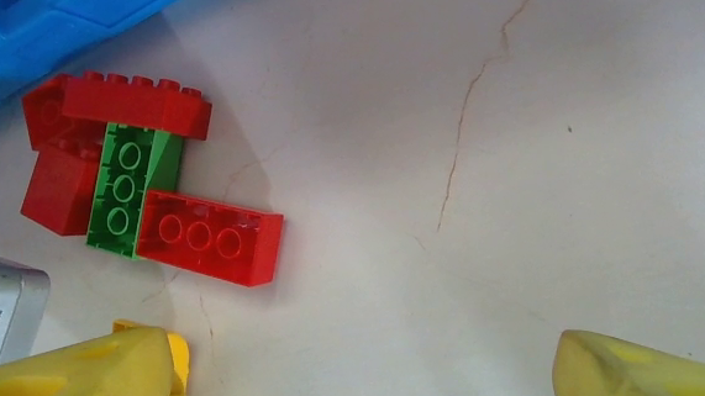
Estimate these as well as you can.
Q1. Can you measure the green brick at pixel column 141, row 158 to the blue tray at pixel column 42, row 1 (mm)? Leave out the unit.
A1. 79

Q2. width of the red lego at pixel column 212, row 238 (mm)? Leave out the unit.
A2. 32

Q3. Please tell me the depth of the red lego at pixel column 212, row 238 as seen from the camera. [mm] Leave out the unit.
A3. 214

